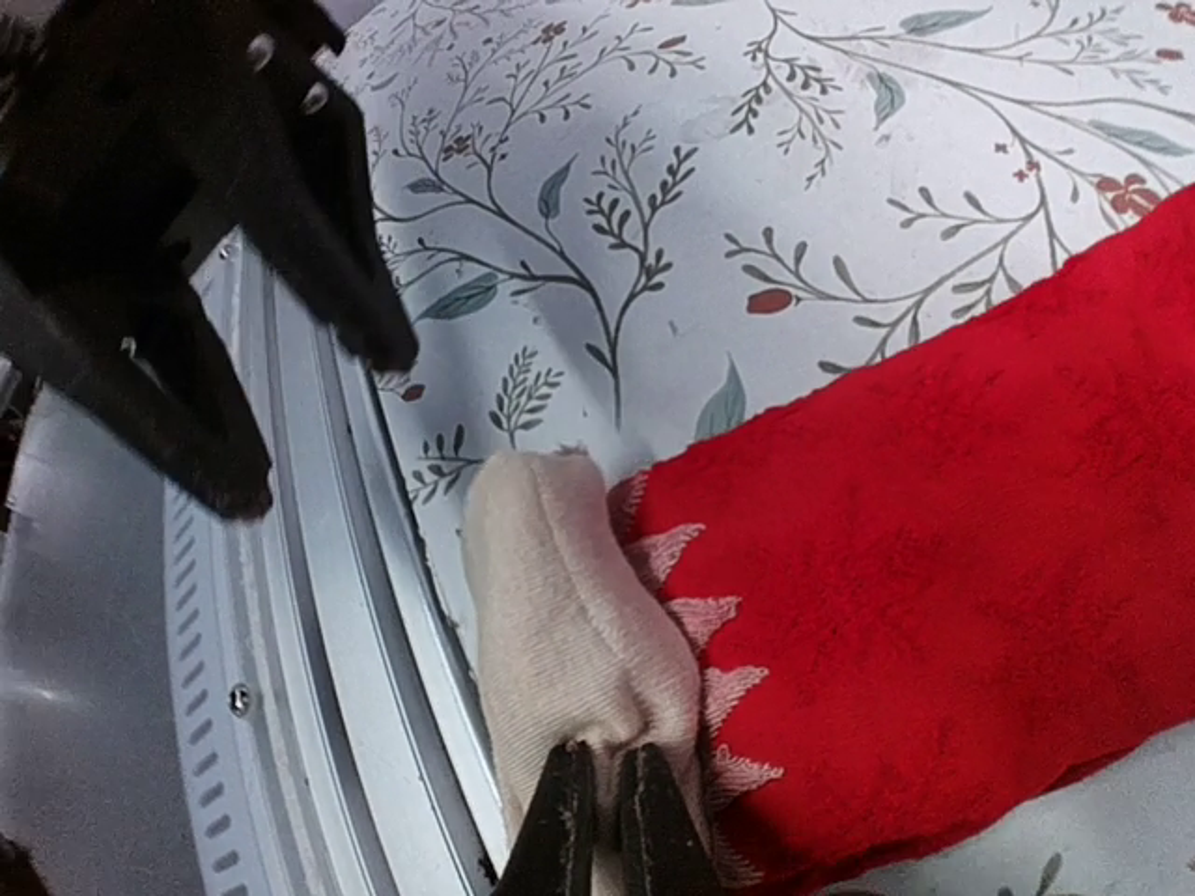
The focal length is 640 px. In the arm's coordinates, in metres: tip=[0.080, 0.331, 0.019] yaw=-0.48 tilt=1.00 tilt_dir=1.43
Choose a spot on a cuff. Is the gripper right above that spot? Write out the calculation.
Cuff: at (561, 616)
Where the gripper would land: (609, 769)
Offset right in the image ≈ -0.001 m
Offset up in the image ≈ 0.023 m
Image right, in the arm's axes = (cos(yaw), sin(yaw)) = (cos(-0.48), sin(-0.48)) = (0.887, -0.462)
Image up, in the arm's axes = (-sin(yaw), cos(yaw)) = (0.462, 0.887)
Move = offset right × image right + offset up × image up = -0.001 × (0.887, -0.462) + 0.023 × (0.462, 0.887) = (0.010, 0.021) m
Target = tip + move = (0.080, 0.331) + (0.010, 0.021) = (0.090, 0.352) m
Length of the move = √(0.010² + 0.021²) = 0.023 m
Lined up (within 0.02 m)? 0.023 ≥ 0.02, so no
